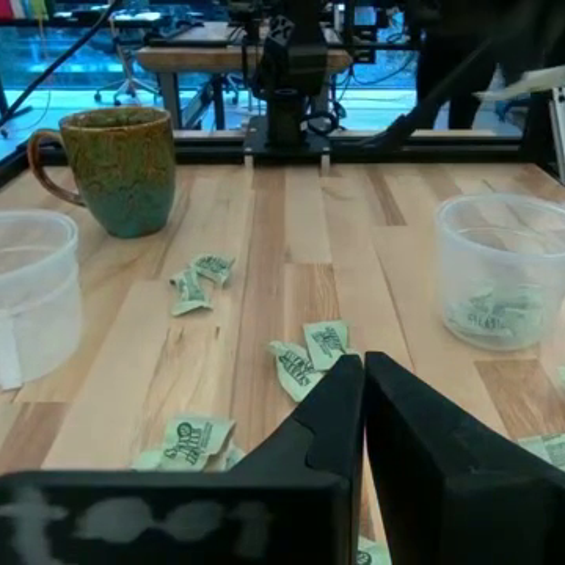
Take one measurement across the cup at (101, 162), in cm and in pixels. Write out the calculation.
Physical span ≈ 12.1 cm
Edges: (101, 110), (101, 223)
Span in pixels = 223 - 110 = 113 px
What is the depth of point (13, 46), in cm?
391.8
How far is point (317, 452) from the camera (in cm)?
6.3
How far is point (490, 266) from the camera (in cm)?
33.7
